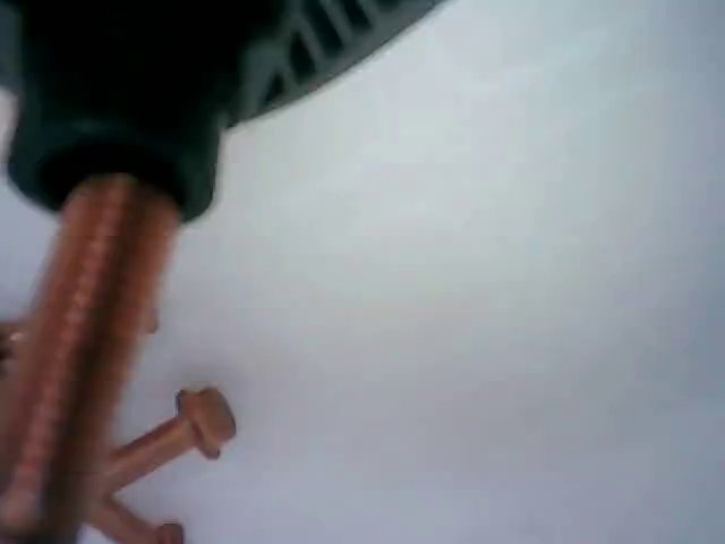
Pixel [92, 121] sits 2.1 in from the camera.
